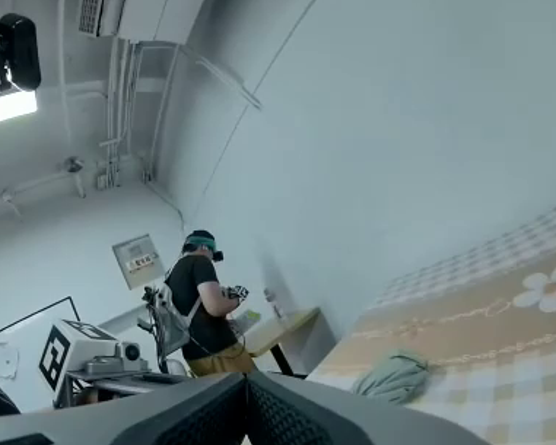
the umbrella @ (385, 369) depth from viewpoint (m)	0.31
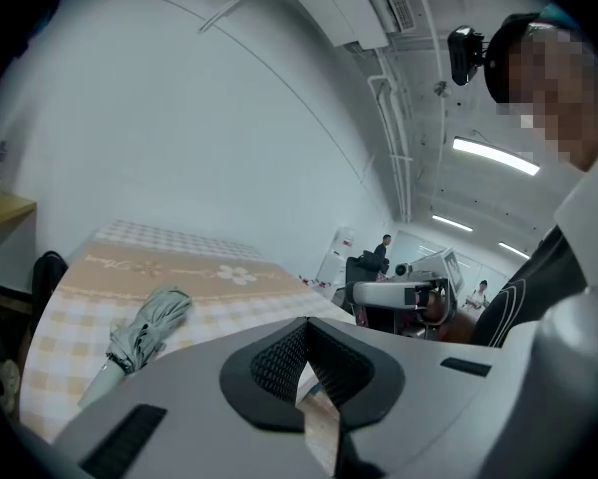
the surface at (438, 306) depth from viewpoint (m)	0.13
